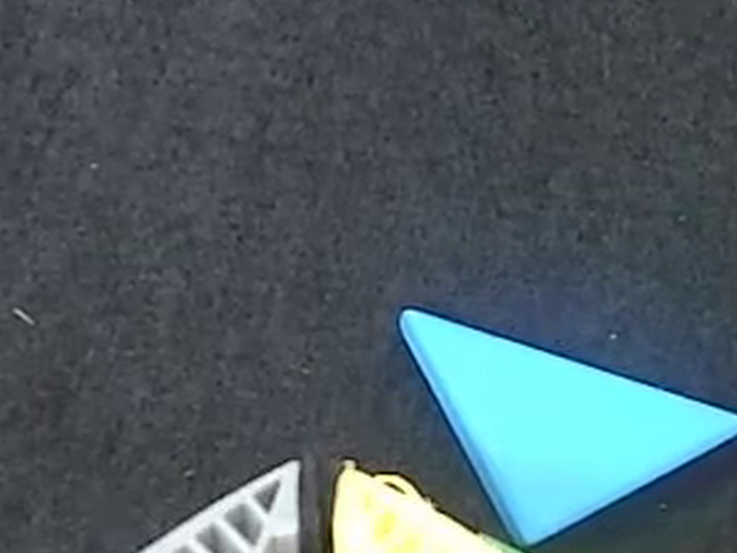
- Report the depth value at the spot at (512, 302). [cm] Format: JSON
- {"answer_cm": 15.1}
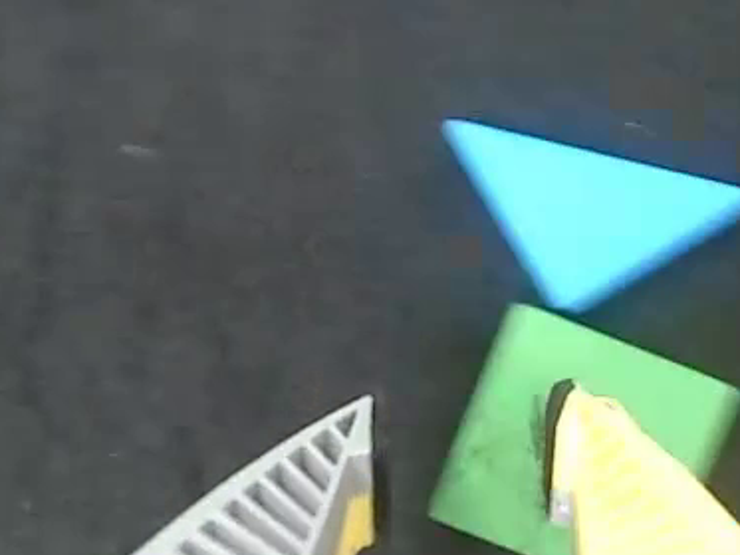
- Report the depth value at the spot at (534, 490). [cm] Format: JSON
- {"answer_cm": 13.7}
